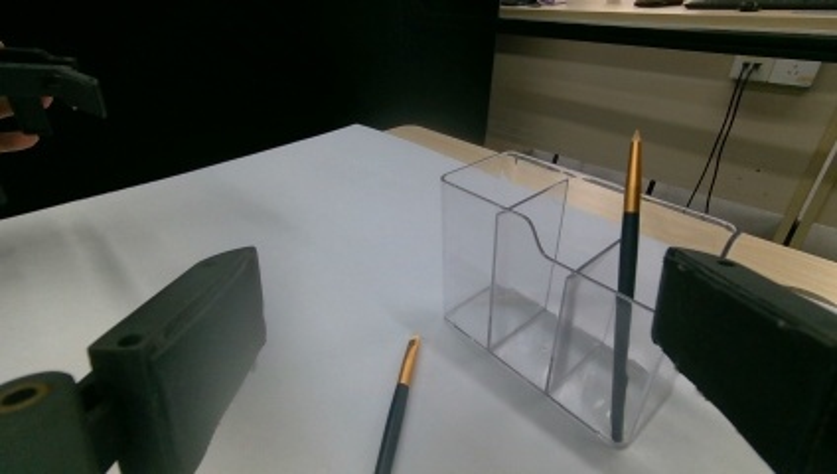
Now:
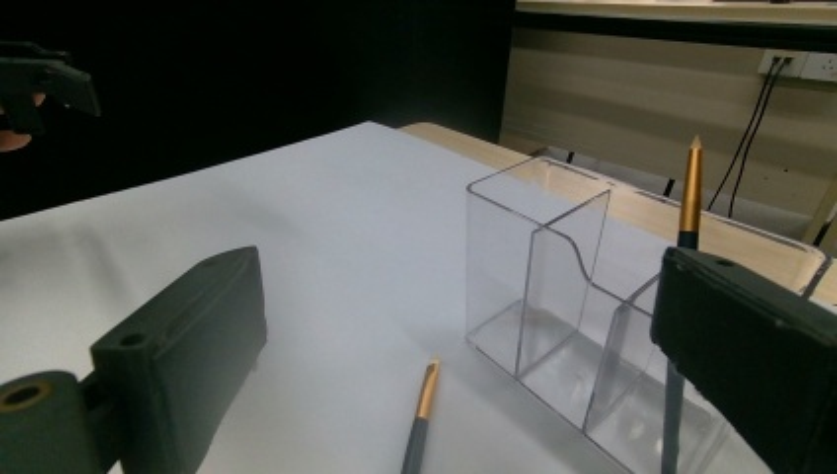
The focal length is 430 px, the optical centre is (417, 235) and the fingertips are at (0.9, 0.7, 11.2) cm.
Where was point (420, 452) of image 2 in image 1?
[401, 412]
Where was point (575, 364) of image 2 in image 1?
[542, 337]
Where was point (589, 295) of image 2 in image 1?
[553, 276]
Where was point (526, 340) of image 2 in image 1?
[496, 317]
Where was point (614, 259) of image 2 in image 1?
[578, 246]
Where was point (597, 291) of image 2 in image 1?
[557, 268]
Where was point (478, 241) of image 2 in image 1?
[452, 227]
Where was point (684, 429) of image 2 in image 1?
[628, 385]
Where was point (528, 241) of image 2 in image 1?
[493, 223]
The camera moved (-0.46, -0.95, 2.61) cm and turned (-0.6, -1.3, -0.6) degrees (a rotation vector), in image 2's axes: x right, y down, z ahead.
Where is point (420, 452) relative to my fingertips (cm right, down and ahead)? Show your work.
Match in image 1: (401, 412)
Lens distortion: small
Without the rotation = (401, 412) rotated by (0.6, 1.3, 0.6) degrees = (409, 407)
Disparity in y = 407 - 452 = -45 px
Pixels from centre = 407 - 235 = 172 px
Depth = (focal length * move down - pixels from centre * move ahead) / disparity = (430 * (-0.95) - 172 * 2.61) / (-45) = (-408.5 - 448.92) / (-45) = -857.42 / (-45) = 19.1 cm
Right of the camera = (x - centre x) * depth / focal length = (420 - 417) * 19.1 / 430 = 0.1 cm
Down from the camera = (y - centre y) * depth / focal length = (452 - 235) * 19.1 / 430 = 9.6 cm
From the fingertips = (right, down, depth) - fingertips = (0.1, 9.6, 19.1) - (0.9, 0.7, 11.2) = (-0.8, 8.9, 7.9) cm
Between the fingers? no
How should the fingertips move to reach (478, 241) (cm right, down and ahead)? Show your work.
Match in image 1: (452, 227)
Lens distortion: small
Without the rotation = (452, 227) rotated by (0.6, 1.3, 0.6) degrees = (462, 223)
Disparity in y = 223 - 241 = -18 px
Pixels from centre = 223 - 235 = -12 px
Depth = (focal length * move down - pixels from centre * move ahead) / disparity = (430 * (-0.95) - (-12) * 2.61) / (-18) = (-408.5 - (-31.32)) / (-18) = -377.18 / (-18) = 21.0 cm
Right of the camera = (x - centre x) * depth / focal length = (478 - 417) * 21.0 / 430 = 3.0 cm
Down from the camera = (y - centre y) * depth / focal length = (241 - 235) * 21.0 / 430 = 0.3 cm
From the fingertips = (right, down, depth) - fingertips = (3.0, 0.3, 21.0) - (0.9, 0.7, 11.2) = (2.1, -0.4, 9.8) cm
Between the fingers? no
